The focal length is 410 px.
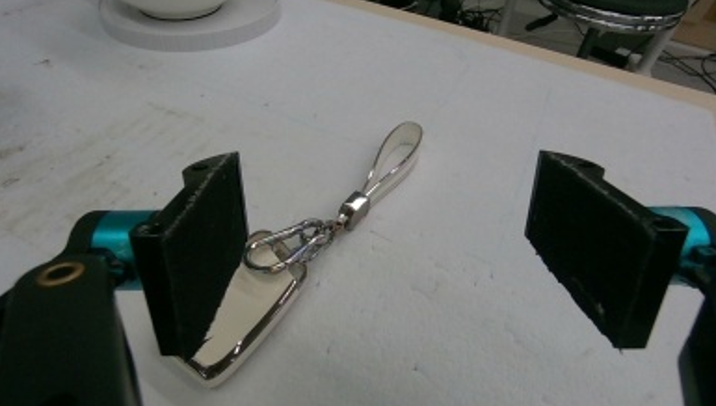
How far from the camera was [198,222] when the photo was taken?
83 millimetres

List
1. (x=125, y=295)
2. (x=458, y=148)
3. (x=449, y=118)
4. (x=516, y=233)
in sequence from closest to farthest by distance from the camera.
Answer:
1. (x=125, y=295)
2. (x=516, y=233)
3. (x=458, y=148)
4. (x=449, y=118)

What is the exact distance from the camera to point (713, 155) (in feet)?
0.948

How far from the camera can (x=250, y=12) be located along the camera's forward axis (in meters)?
0.376

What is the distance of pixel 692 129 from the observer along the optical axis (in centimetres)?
31.1

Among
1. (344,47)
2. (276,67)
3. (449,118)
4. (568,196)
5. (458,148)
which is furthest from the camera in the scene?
(344,47)

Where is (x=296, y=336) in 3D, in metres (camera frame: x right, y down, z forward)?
(-0.027, 0.058, 0.177)

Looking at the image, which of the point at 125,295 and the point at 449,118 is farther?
the point at 449,118

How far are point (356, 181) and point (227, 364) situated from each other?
0.127 m

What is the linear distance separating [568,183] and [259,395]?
13.6cm

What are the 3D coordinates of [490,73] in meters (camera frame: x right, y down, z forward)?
(0.114, -0.112, 0.348)

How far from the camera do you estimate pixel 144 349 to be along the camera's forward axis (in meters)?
0.169

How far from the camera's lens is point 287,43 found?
0.363 metres

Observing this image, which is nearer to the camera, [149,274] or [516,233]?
[149,274]

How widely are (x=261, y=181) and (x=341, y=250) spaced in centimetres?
6.9

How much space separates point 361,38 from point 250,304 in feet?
0.954

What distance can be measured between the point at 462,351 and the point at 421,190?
98 mm

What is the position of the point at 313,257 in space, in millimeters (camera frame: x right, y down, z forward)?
(-21, 26, 193)

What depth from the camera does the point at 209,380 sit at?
15.2 cm

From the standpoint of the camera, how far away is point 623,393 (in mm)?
170

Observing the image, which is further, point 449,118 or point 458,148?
point 449,118

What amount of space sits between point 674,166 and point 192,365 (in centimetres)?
31.8

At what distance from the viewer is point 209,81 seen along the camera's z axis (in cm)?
31.3
